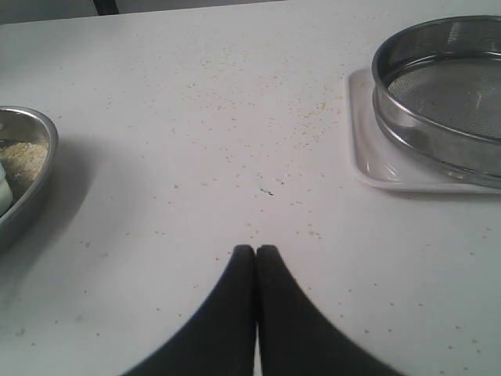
From the camera's view, if a tape measure were pulled out from the gripper to reach the sieve, which way would it extend, right or left?
Answer:
right
After a horizontal flip (left swapped with right), which half of the image would the sieve be in, right or left?
Answer:
left
